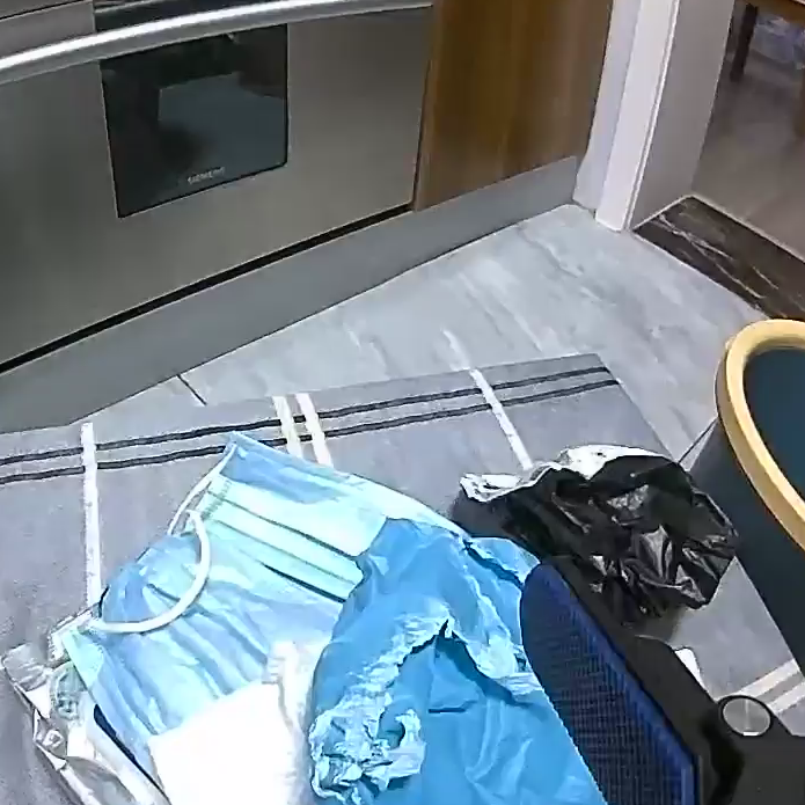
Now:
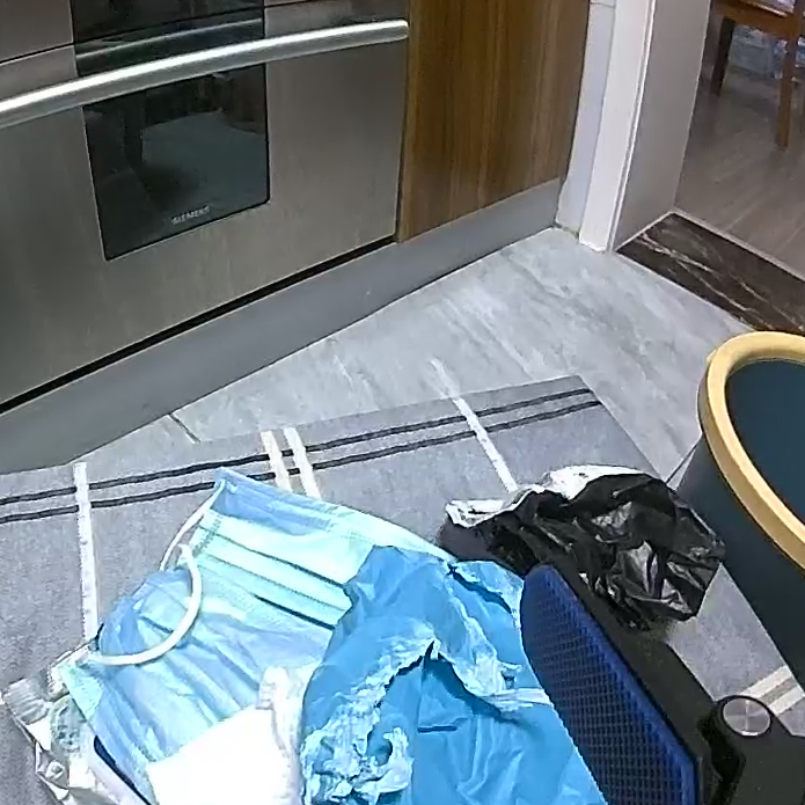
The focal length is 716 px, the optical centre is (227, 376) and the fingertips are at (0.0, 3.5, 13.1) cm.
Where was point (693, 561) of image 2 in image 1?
[708, 548]
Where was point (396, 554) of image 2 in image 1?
[410, 527]
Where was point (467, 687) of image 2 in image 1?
[479, 668]
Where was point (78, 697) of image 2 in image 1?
[79, 664]
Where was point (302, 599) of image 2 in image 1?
[313, 570]
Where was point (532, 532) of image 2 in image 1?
[549, 510]
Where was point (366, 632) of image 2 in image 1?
[379, 609]
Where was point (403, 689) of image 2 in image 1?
[415, 669]
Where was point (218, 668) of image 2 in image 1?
[225, 639]
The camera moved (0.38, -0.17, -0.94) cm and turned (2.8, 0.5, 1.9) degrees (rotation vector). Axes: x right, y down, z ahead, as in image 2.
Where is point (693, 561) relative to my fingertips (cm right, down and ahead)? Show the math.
Same point in image 1: (708, 548)
Lens distortion: too large to triangulate
Estimated depth ≈ 27.5 cm
Right of the camera ≈ 21.8 cm
Down from the camera ≈ 8.7 cm
From the fingertips = (right, down, depth) - fingertips = (21.8, 8.7, 27.5) - (0.0, 3.5, 13.1) = (21.8, 5.2, 14.4) cm
Between the fingers? no
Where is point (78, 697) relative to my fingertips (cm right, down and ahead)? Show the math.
Same point in image 1: (79, 664)
Lens distortion: too large to triangulate
Estimated depth ≈ 28.1 cm
Right of the camera ≈ -6.4 cm
Down from the camera ≈ 13.8 cm
From the fingertips = (right, down, depth) - fingertips = (-6.4, 13.8, 28.1) - (0.0, 3.5, 13.1) = (-6.4, 10.3, 15.0) cm
Between the fingers? no
